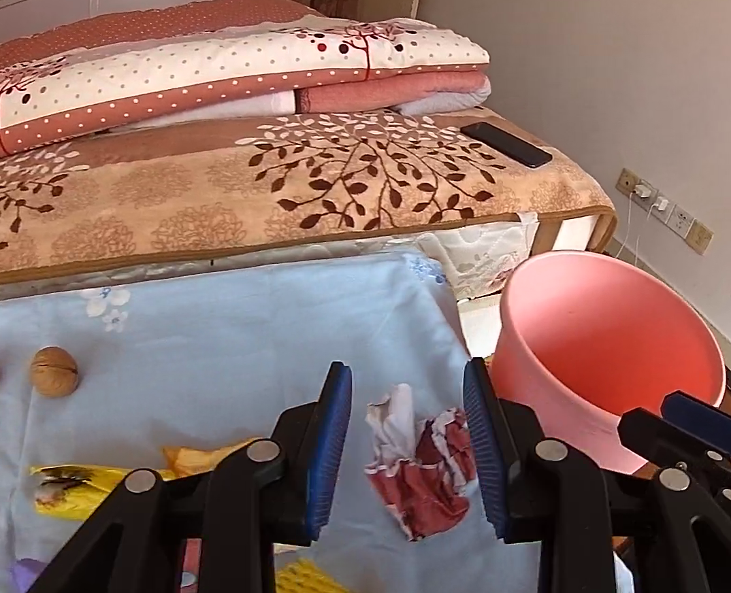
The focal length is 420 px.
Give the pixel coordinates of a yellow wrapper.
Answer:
[71, 487]

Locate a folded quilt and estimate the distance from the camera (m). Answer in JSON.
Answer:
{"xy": [166, 88], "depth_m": 0.503}

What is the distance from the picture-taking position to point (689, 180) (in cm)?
101.1

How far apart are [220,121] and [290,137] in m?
0.131

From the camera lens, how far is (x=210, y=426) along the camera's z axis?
0.825 feet

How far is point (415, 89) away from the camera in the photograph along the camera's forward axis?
26.18 inches

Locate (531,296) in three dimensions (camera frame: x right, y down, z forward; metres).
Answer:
(0.162, 0.002, 0.387)

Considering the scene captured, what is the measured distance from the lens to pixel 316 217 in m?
0.460

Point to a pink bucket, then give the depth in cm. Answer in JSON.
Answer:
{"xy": [608, 354], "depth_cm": 41.9}

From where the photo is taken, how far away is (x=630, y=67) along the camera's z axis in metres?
1.100

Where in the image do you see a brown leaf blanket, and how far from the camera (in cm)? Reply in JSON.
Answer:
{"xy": [269, 197], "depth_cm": 45.8}

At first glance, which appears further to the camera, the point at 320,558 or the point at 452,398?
the point at 452,398

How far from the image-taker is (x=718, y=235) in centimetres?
95.2

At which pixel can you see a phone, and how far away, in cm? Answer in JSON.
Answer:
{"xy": [503, 142], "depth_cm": 63.0}

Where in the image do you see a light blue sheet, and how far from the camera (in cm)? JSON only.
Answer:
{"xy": [186, 332], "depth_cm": 30.3}

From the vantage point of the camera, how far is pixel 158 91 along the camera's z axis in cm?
50.0

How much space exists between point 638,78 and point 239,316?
1500mm

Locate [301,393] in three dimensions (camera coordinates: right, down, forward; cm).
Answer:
(-4.5, 6.6, 28.1)

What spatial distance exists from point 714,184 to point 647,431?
4.269ft

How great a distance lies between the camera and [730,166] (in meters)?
0.859

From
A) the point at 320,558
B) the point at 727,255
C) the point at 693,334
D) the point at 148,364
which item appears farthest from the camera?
the point at 727,255

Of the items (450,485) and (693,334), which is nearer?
(450,485)

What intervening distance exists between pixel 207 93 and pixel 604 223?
67.5 centimetres
